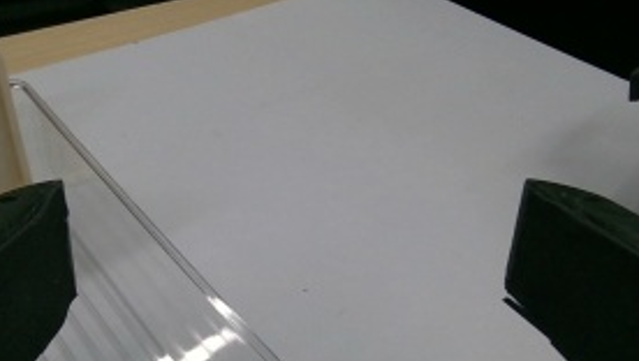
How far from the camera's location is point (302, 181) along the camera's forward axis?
13.33 inches

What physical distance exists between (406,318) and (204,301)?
10.8 cm

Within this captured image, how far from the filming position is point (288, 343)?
0.244 meters

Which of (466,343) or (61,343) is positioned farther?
(466,343)

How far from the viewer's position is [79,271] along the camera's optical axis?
9.66 inches

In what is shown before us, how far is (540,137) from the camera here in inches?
17.65

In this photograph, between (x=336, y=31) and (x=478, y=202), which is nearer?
(x=478, y=202)

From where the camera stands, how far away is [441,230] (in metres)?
0.333

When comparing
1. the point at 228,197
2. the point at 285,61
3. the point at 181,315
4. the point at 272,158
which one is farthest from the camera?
the point at 285,61

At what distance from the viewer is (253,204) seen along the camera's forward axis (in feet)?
1.023

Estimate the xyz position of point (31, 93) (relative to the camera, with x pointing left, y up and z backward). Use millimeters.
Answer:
(140, 43, -232)

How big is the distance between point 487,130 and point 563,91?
14.2cm

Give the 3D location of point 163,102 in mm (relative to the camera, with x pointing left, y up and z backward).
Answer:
(118, 59, -371)

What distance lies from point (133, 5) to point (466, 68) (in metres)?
0.693

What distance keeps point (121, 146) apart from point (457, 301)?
0.757ft

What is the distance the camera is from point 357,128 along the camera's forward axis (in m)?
0.400

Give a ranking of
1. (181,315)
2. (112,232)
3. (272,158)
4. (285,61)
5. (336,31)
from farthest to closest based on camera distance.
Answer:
1. (336,31)
2. (285,61)
3. (272,158)
4. (112,232)
5. (181,315)

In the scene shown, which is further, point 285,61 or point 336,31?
point 336,31

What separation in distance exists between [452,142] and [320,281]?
0.192 metres

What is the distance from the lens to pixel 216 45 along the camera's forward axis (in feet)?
1.487

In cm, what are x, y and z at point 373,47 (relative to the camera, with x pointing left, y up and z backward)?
(-5.2, 13.2, -51.6)

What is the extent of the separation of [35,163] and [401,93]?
302mm

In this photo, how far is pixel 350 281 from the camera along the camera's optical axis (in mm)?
284
